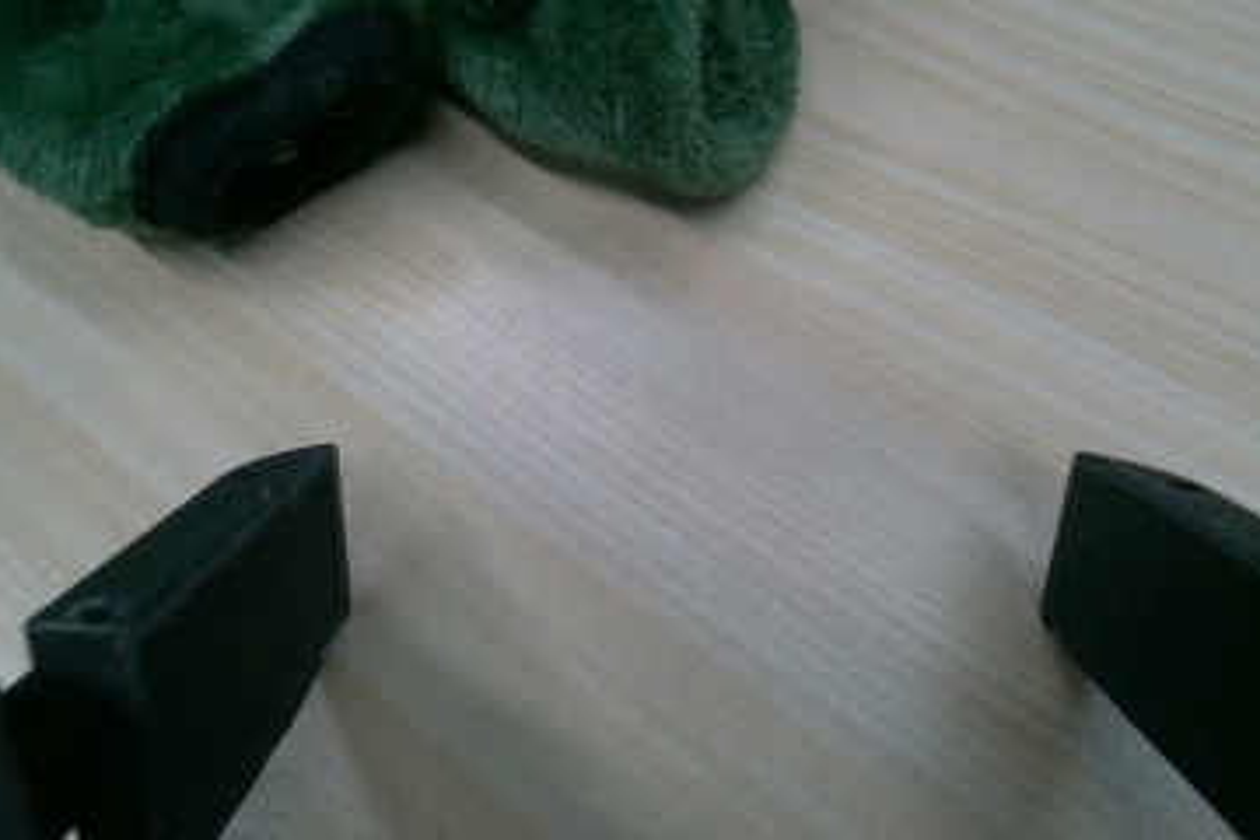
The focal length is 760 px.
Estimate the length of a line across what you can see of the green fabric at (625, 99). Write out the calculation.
Actual size ≈ 5.6 cm
Endpoints: (467, 99), (792, 99)
Size in pixels = 792 − 467 = 325 px
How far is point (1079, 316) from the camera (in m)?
0.12
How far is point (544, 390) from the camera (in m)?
0.11
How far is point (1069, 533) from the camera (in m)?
0.08
